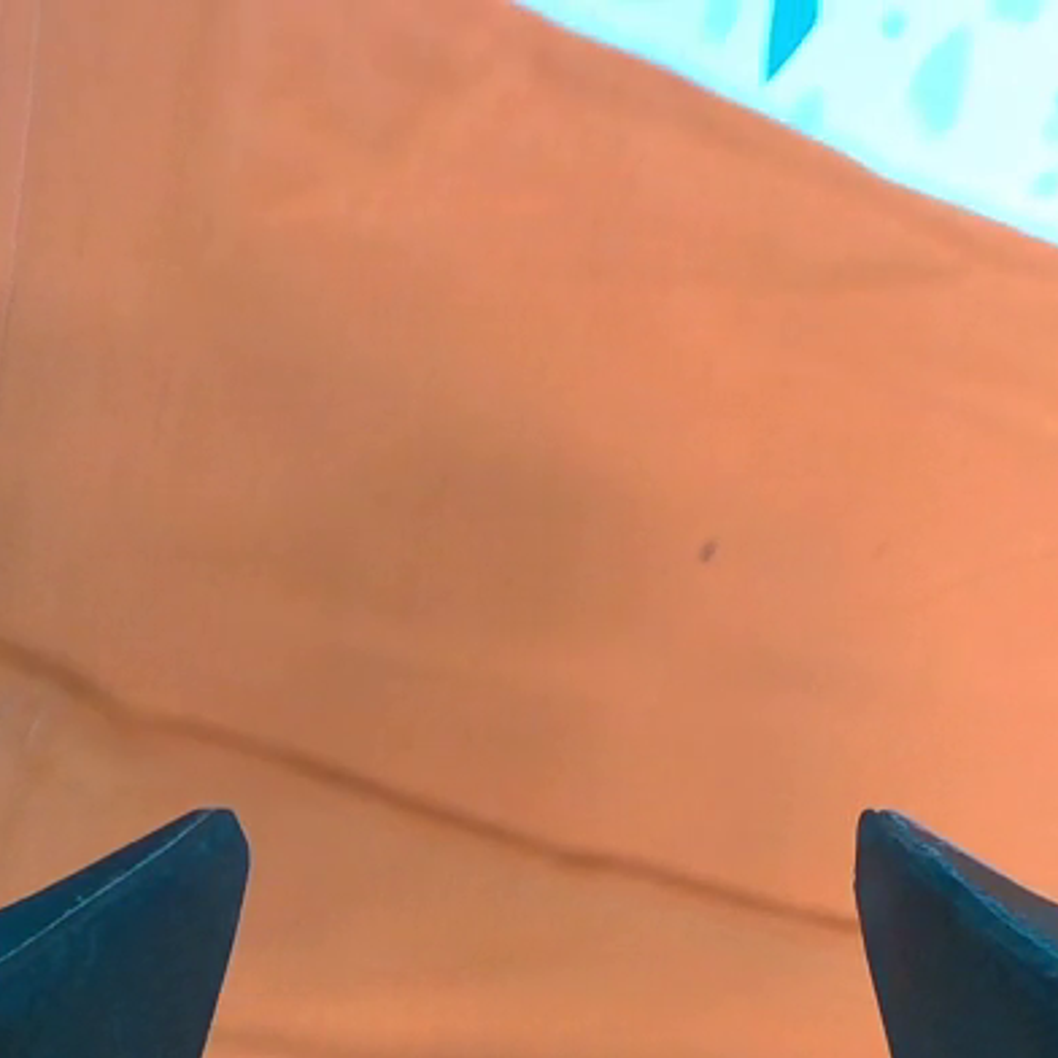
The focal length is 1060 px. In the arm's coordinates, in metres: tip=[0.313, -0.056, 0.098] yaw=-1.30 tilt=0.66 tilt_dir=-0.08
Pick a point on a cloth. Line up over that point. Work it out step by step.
Cloth: at (438, 446)
Spot straight below the gripper: (456, 681)
Error right in the image ≈ -0.003 m
Error up in the image ≈ 0.050 m
Image right, in the arm's axes = (cos(yaw), sin(yaw)) = (cos(-1.30), sin(-1.30)) = (0.267, -0.964)
Image up, in the arm's axes = (-sin(yaw), cos(yaw)) = (0.964, 0.267)
Move = error right × image right + error up × image up = -0.003 × (0.267, -0.964) + 0.050 × (0.964, 0.267) = (0.047, 0.016) m
Goal = tip + move = (0.313, -0.056) + (0.047, 0.016) = (0.360, -0.040) m
Length of the move = √(0.047² + 0.016²) = 0.050 m
Already lined up (within 0.02 m)? 0.050 ≥ 0.02, so no
